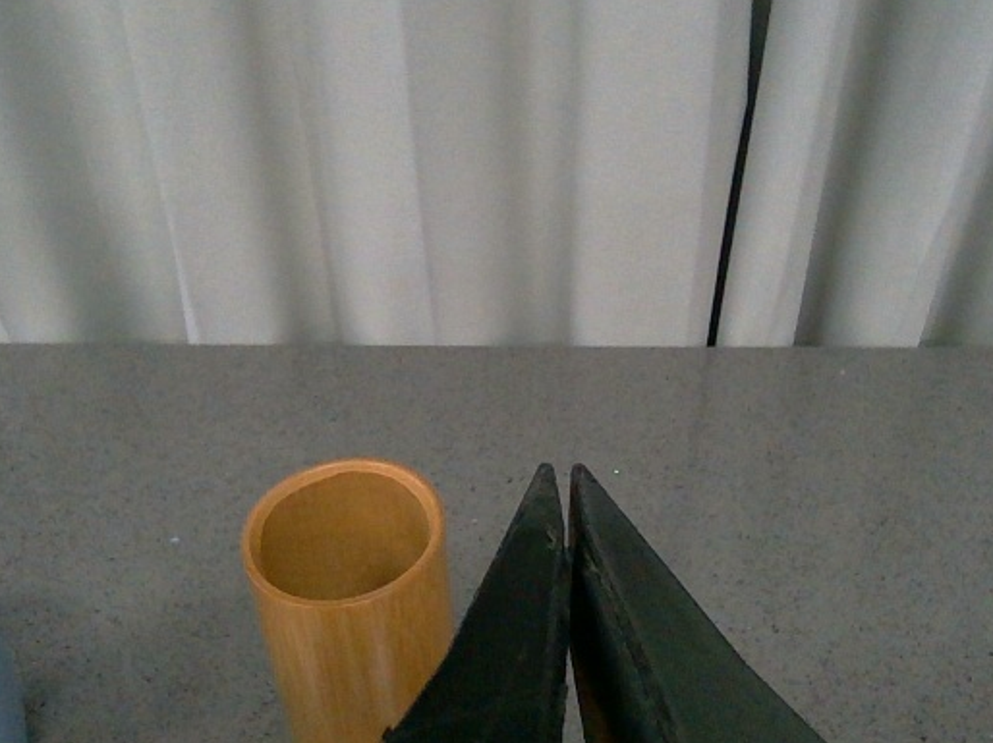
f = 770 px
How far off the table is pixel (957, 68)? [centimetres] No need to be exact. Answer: 23cm
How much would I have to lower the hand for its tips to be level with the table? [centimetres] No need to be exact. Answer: 28cm
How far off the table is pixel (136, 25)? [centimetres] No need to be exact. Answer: 26cm
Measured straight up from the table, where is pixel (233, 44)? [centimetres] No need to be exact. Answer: 25cm
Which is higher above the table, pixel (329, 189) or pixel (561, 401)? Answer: pixel (329, 189)
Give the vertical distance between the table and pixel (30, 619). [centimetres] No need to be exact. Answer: 0cm
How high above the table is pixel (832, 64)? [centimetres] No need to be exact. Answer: 24cm
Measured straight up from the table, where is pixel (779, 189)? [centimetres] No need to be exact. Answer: 14cm
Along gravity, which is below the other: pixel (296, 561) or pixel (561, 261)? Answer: pixel (561, 261)
